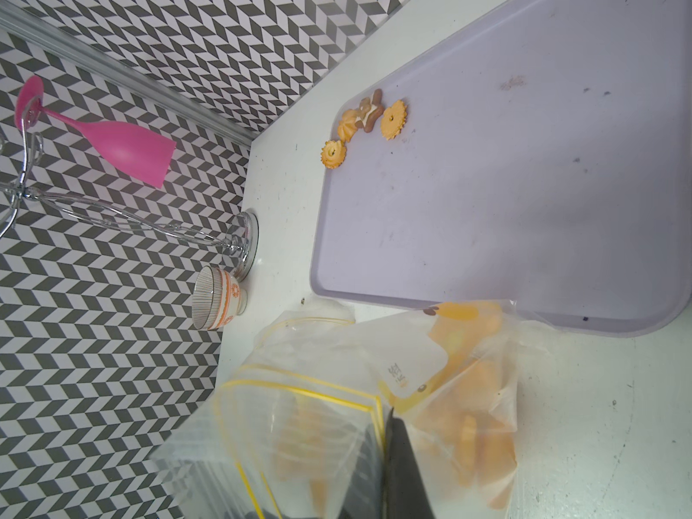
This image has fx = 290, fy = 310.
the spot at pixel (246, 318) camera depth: 55 centimetres.
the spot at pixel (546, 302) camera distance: 20 centimetres.
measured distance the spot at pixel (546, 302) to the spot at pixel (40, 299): 73 centimetres.
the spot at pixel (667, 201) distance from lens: 16 centimetres.
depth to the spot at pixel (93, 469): 55 centimetres.
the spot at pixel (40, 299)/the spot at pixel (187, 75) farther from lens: The spot at pixel (187, 75).
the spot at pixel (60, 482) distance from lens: 52 centimetres.
